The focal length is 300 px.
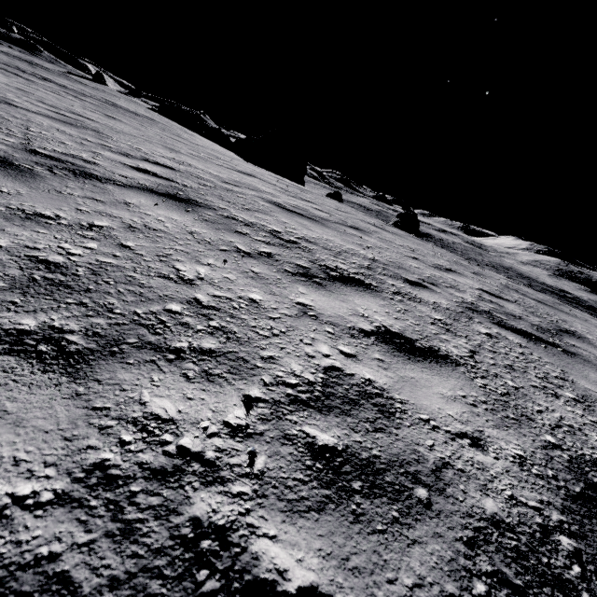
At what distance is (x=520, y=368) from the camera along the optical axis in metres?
2.41

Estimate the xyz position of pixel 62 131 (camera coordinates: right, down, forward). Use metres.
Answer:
(-3.70, -2.63, 4.68)

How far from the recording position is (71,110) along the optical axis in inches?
295

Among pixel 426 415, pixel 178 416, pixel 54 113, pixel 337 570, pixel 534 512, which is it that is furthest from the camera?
pixel 54 113

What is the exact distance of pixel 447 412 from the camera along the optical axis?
1.51 metres

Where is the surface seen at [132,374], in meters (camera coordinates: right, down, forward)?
(-0.58, 0.27, 1.04)

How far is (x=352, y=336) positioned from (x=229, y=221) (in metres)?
2.16

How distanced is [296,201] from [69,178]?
203 inches

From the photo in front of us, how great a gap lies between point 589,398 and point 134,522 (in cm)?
315

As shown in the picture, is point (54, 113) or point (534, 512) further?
point (54, 113)

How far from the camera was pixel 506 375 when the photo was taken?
86.2 inches

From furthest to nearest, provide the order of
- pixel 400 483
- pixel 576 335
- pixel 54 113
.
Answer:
pixel 54 113 → pixel 576 335 → pixel 400 483

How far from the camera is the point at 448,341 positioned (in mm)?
2389

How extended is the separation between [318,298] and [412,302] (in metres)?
1.26

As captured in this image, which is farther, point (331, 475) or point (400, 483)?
point (400, 483)

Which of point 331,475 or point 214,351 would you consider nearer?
point 331,475

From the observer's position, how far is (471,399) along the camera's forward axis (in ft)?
5.59

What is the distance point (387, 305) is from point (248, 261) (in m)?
1.28

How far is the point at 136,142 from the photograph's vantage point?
21.5 ft

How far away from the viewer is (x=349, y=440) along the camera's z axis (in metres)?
1.12

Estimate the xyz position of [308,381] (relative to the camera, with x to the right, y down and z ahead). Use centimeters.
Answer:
(4, 37, 135)

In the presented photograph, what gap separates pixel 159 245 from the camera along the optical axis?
210cm

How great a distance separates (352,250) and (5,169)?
368 centimetres
